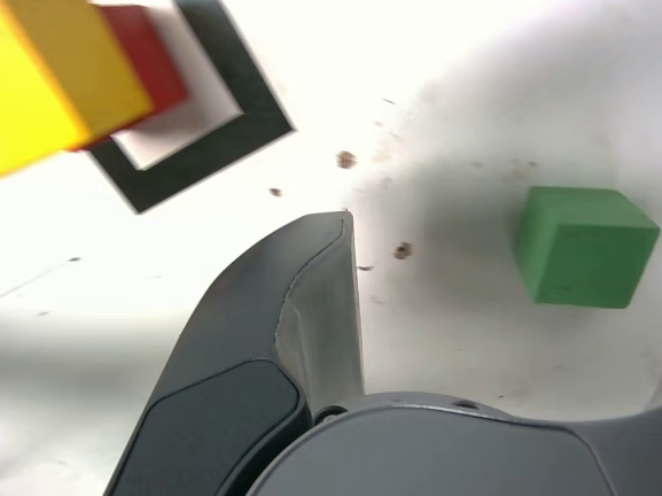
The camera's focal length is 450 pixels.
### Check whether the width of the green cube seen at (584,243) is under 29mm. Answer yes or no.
no

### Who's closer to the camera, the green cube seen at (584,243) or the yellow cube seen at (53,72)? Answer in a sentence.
It's the yellow cube.

